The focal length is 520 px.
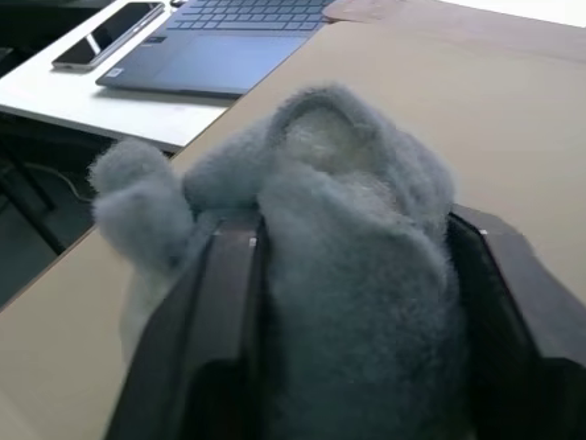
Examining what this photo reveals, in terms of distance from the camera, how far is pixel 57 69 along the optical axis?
0.62 meters

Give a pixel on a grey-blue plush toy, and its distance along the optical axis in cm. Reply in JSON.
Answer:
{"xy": [325, 208], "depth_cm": 7.7}

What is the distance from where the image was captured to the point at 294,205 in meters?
0.08

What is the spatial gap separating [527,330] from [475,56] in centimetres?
14.5

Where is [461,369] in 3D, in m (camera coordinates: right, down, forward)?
(0.024, 0.021, 0.075)

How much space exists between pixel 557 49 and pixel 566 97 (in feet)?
0.09

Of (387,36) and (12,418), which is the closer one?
(12,418)

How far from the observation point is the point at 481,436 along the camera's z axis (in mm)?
74

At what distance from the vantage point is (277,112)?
0.09 m

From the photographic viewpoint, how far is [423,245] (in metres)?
0.07

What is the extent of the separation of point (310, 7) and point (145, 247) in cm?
47.4

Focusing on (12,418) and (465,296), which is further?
(12,418)

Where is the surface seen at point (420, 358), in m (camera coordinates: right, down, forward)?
(0.018, 0.019, 0.072)

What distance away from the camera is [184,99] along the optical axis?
0.47 metres

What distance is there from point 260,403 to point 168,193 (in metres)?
0.04

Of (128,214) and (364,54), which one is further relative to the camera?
(364,54)

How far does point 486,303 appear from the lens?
0.07 metres

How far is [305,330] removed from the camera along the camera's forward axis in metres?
0.07
